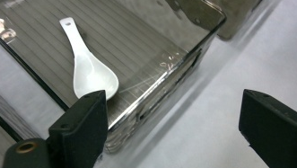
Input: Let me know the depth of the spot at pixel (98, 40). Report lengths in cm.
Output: about 24 cm
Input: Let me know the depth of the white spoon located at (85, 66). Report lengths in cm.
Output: about 21 cm
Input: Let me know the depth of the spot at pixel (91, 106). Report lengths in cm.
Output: about 8 cm
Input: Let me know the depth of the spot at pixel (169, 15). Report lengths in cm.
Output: about 22 cm
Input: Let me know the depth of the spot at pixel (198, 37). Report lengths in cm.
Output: about 21 cm
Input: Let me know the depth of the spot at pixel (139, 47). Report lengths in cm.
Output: about 24 cm
